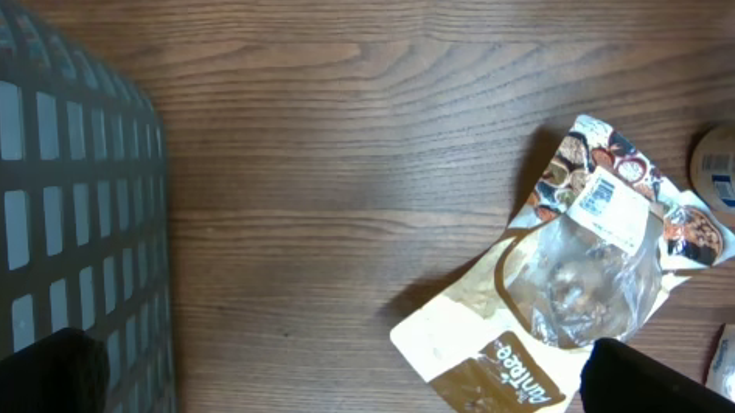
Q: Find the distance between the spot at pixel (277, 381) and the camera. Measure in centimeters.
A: 38.8 centimeters
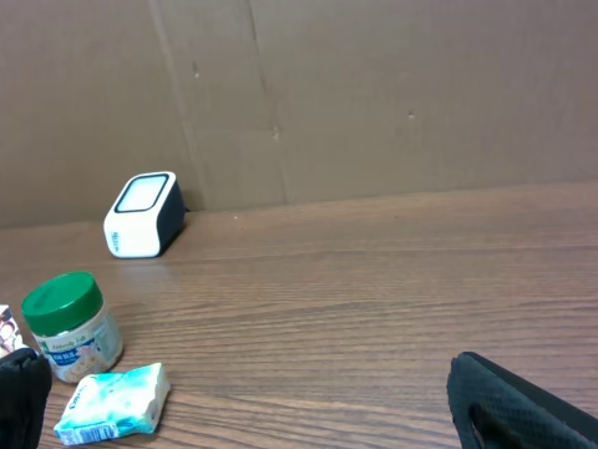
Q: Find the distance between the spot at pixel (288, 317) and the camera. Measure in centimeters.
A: 40.1 centimeters
